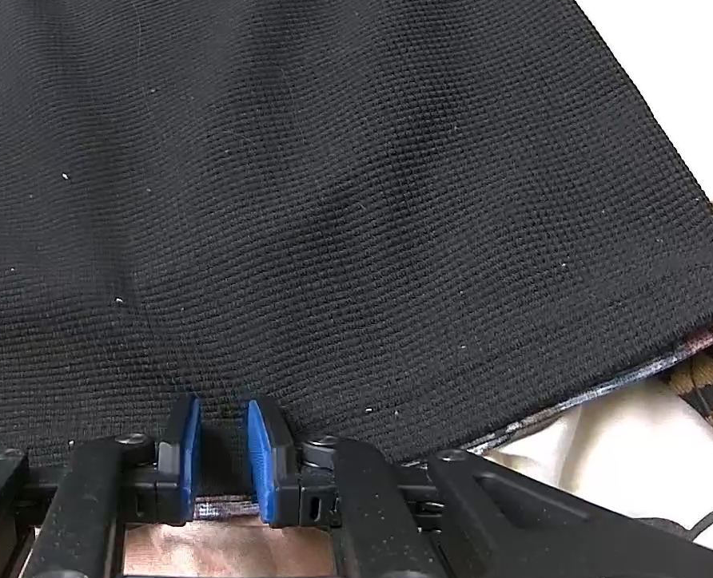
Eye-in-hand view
Locate a black knit garment and estimate the distance from the camera (centimetres). x=211, y=117, 18.9 cm
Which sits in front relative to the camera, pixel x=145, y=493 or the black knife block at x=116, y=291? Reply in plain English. I can't spot any black knife block.
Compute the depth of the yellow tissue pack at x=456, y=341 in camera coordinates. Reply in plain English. There isn't a yellow tissue pack in this view.
How much depth separates pixel x=635, y=499 from pixel x=641, y=53? Reply in plain English. How much farther pixel x=641, y=53 is than pixel x=635, y=499 from the camera: 4.3 cm.
